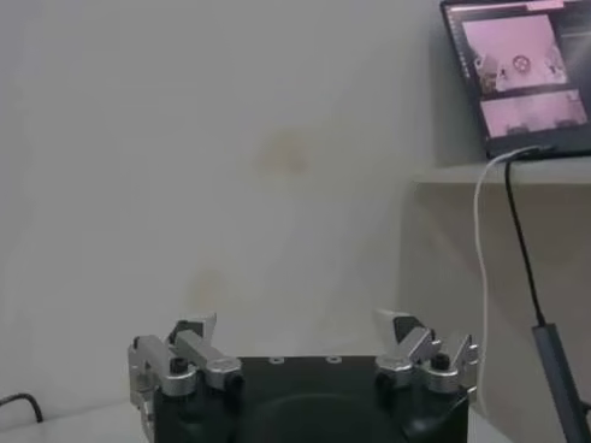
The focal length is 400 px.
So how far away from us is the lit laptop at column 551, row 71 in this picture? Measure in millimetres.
643 millimetres.
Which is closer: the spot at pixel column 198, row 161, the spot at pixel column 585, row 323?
The spot at pixel column 198, row 161.
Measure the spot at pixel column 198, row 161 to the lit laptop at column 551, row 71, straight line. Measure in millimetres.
568 millimetres.
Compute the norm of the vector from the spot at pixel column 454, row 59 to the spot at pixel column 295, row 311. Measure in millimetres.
454 millimetres.
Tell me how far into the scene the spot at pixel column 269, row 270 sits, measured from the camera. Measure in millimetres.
594 millimetres.
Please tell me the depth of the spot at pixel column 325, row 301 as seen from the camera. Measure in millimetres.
622 millimetres.
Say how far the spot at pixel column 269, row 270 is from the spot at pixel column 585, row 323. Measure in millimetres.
596 millimetres.
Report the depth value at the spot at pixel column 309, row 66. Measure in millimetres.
588 millimetres.
